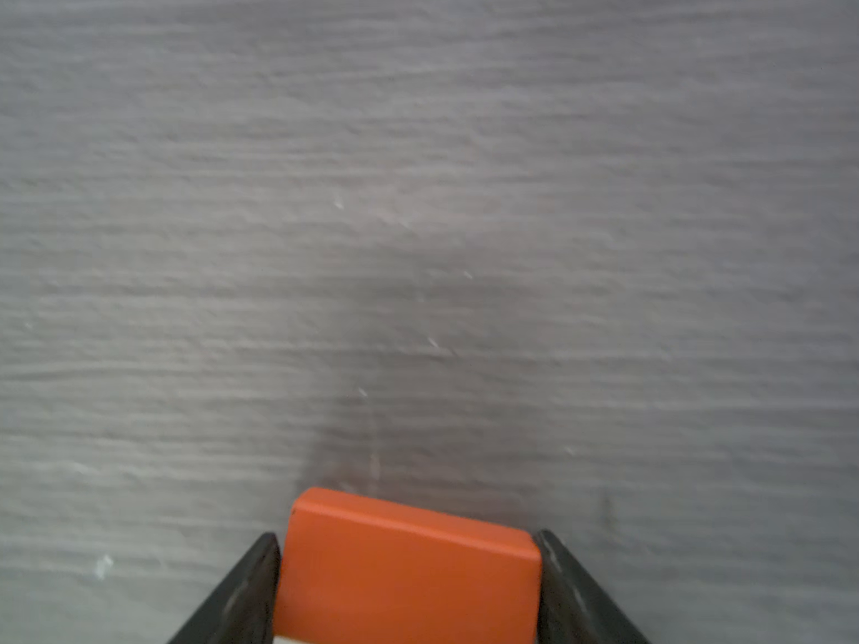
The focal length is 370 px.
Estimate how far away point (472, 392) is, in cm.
10.2
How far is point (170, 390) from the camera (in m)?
0.109
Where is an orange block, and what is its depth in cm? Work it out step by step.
Pixel: (409, 587)
Edges: (282, 560), (536, 613)
Apparent size = √((536 - 282)² + (613 - 560)²) = 259 px
Actual size ≈ 5.4 cm
Depth = focal length × actual size / apparent size = 370 × 5.4 / 259 = 7.7 cm
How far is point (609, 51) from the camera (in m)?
0.111
